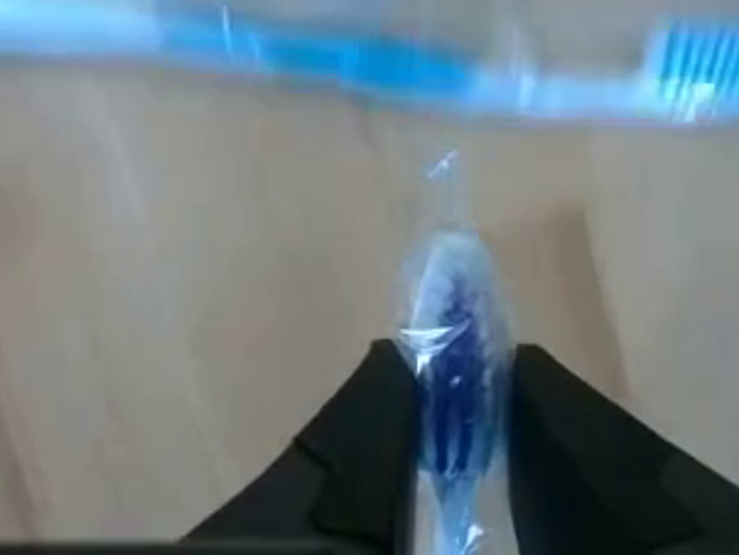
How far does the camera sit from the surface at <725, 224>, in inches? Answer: 6.7 in
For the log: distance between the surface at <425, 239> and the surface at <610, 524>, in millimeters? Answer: 99 mm
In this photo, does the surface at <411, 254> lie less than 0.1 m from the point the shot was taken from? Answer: no
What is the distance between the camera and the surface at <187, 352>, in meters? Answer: 0.150 m
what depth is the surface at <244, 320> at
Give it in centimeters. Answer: 15.2 cm
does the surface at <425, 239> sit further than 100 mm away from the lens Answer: yes
